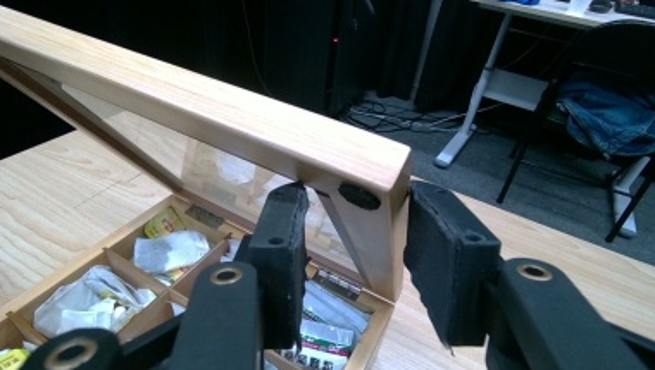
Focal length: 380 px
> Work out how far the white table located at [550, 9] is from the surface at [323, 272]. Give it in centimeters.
approximately 162.6 cm
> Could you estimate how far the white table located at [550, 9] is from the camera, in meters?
approximately 1.446 m
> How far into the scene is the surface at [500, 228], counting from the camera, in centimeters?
approximately 48.1 cm
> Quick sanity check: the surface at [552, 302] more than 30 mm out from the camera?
yes
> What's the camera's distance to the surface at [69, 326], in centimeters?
approximately 25.4 cm
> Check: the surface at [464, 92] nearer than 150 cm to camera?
no
